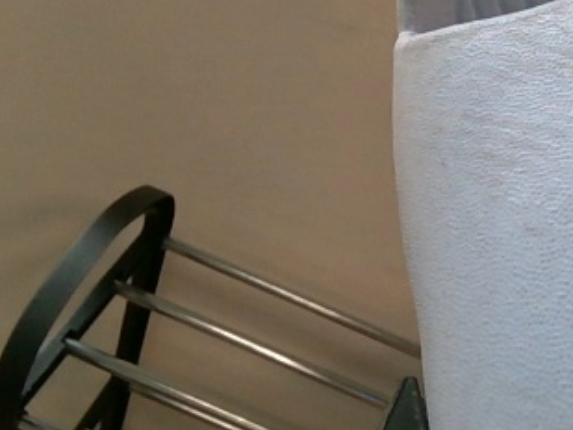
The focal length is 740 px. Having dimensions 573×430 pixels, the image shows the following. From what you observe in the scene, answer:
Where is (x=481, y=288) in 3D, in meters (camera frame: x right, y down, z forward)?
(0.019, 0.007, 0.072)

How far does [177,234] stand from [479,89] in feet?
1.592

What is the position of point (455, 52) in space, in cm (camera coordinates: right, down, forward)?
(2.0, -1.9, 8.7)

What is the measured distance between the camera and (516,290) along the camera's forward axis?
0.226 ft

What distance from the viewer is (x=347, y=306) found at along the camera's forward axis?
0.534m

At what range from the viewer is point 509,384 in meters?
0.066

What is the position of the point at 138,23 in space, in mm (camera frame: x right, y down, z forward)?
(-92, -121, 487)

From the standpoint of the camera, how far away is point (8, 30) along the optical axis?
0.520m

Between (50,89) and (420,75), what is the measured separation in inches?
18.92

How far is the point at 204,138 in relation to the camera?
0.509m

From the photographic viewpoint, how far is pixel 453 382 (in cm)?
7.3

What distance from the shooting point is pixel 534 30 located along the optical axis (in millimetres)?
83

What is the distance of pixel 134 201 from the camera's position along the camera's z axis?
50.6cm

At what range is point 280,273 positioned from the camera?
0.540m

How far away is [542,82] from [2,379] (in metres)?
0.400
